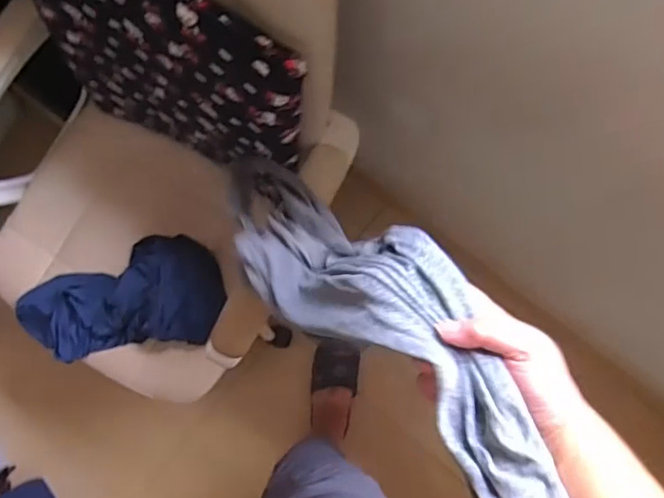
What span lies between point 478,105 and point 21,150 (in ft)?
3.871

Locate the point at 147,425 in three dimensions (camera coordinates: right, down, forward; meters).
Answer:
(-0.524, 0.502, 1.527)

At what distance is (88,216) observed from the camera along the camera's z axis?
3.390 ft

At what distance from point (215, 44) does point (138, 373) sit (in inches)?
23.71

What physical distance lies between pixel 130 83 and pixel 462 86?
0.656 m

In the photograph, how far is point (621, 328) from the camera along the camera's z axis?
1.418m

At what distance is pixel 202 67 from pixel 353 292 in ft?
1.224

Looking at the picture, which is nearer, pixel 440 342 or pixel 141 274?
pixel 440 342

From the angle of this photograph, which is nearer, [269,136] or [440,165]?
[269,136]

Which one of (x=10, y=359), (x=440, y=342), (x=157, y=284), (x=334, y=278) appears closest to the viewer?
(x=440, y=342)

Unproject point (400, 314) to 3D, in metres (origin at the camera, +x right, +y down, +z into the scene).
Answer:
(0.050, 0.050, 0.427)

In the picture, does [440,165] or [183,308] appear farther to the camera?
[440,165]

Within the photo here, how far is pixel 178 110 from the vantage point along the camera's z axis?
2.749ft

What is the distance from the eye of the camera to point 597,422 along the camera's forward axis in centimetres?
39.3

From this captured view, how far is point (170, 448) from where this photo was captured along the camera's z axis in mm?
1521

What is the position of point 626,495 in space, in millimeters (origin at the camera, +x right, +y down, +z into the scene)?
(189, 161, 373)

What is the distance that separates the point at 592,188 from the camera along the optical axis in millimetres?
1263

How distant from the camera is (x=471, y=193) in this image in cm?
143.2

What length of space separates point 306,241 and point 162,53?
1.017 ft

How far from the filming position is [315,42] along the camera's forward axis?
65.1cm

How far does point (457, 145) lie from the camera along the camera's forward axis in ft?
4.351

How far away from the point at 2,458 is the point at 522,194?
58.70 inches

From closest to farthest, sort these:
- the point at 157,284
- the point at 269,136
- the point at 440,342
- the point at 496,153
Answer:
the point at 440,342
the point at 269,136
the point at 157,284
the point at 496,153
